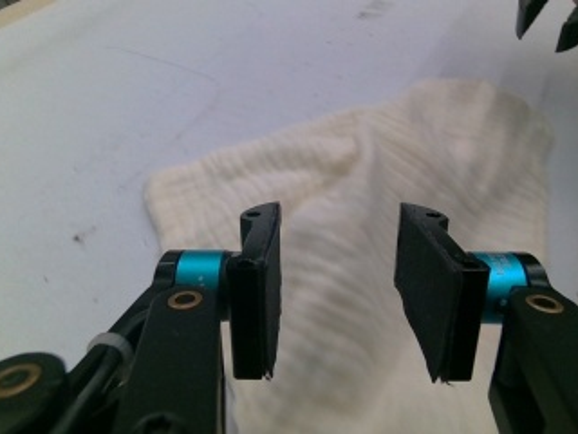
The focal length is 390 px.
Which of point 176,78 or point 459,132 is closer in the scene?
point 459,132

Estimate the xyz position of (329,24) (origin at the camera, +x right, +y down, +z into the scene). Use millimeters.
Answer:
(40, -190, 384)

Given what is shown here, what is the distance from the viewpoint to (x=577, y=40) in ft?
0.678

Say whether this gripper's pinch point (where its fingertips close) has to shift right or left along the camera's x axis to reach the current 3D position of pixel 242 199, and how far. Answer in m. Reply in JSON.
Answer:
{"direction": "left", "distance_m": 0.042}

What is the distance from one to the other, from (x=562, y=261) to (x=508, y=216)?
0.038 m

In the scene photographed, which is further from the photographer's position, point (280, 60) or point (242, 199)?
point (280, 60)

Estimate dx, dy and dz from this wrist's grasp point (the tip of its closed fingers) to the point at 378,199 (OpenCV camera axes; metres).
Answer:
(0.042, -0.018, 0.130)

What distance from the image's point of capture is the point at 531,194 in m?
0.246

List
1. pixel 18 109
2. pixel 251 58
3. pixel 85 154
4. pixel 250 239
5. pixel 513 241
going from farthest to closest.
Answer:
pixel 251 58 → pixel 18 109 → pixel 85 154 → pixel 513 241 → pixel 250 239

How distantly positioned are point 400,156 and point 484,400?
157 mm

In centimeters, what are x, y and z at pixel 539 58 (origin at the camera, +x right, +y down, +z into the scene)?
(22.8, -14.4, 34.7)

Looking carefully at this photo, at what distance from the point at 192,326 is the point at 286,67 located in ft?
1.014

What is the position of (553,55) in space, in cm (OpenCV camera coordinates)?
(24.4, -14.9, 35.0)

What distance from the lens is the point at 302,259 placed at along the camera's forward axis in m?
0.216

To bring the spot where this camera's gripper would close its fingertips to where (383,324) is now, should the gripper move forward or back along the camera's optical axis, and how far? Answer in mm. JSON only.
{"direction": "forward", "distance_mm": 80}

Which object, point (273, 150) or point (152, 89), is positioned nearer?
point (273, 150)

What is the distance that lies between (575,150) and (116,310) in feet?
1.032

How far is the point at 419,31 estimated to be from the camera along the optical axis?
375mm

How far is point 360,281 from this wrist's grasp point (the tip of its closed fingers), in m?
0.101

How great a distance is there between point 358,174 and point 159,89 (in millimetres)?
176

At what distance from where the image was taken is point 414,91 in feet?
1.031

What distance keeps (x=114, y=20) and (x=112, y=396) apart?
41.7cm

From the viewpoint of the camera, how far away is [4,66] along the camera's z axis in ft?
1.099

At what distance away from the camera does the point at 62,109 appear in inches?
11.80

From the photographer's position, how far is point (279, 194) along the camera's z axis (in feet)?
0.805

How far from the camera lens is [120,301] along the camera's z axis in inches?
7.93

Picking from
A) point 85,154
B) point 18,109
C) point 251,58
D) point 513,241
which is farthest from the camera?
point 251,58
